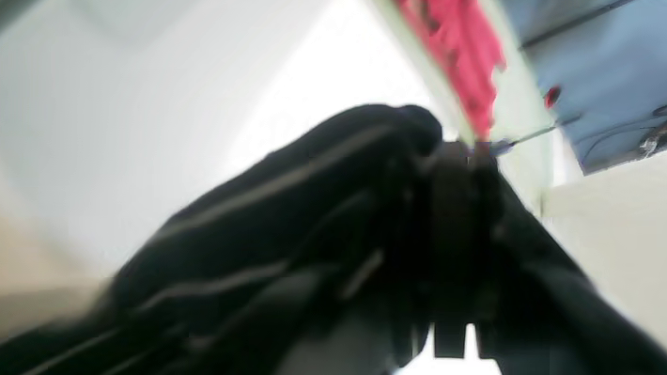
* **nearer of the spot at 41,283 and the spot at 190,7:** The spot at 41,283.
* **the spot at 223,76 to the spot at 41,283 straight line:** 10.2in.
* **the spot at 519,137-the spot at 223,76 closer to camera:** The spot at 223,76.
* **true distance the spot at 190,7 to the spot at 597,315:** 21.6in.
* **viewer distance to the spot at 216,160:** 19.7in.
